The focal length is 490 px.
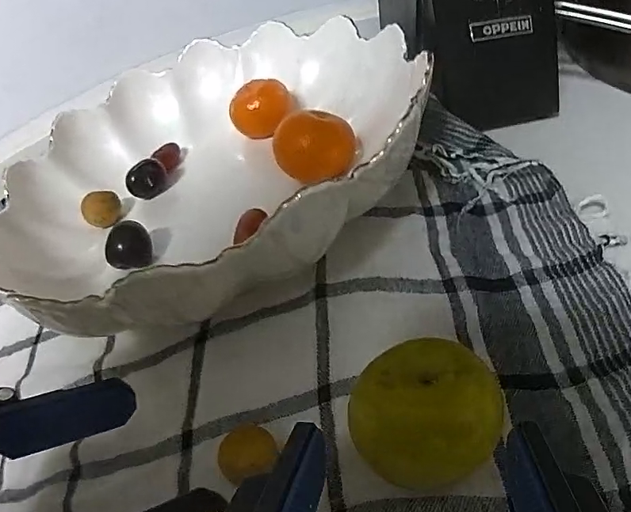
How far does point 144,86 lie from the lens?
0.364m

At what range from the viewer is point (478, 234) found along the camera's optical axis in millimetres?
228

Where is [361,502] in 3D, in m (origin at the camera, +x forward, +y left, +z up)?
(0.150, -0.013, -0.083)

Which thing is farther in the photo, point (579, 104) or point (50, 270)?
point (579, 104)

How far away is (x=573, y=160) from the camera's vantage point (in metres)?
0.257

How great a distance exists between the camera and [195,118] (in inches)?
14.52

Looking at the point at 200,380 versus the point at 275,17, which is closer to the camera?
the point at 200,380

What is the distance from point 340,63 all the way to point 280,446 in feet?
0.827

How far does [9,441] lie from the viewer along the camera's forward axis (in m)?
0.131

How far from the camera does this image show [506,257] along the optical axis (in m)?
0.211

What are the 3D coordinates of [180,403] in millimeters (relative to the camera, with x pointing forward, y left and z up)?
(202, 61, -62)

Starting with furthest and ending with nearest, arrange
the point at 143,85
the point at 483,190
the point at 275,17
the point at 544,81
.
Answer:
the point at 275,17
the point at 143,85
the point at 544,81
the point at 483,190

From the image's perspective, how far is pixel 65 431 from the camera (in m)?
0.145

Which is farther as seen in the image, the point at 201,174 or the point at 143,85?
the point at 143,85

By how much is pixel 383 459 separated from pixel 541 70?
261 millimetres

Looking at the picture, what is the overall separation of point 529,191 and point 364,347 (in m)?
0.124

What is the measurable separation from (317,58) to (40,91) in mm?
284

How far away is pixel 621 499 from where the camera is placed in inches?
4.70

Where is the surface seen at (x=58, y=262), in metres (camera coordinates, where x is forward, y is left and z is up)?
(0.278, 0.164, 0.000)

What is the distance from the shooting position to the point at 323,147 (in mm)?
258

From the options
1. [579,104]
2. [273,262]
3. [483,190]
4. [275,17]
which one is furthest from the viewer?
[275,17]

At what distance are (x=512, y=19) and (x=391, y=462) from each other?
10.17 inches

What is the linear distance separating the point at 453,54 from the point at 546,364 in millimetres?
192
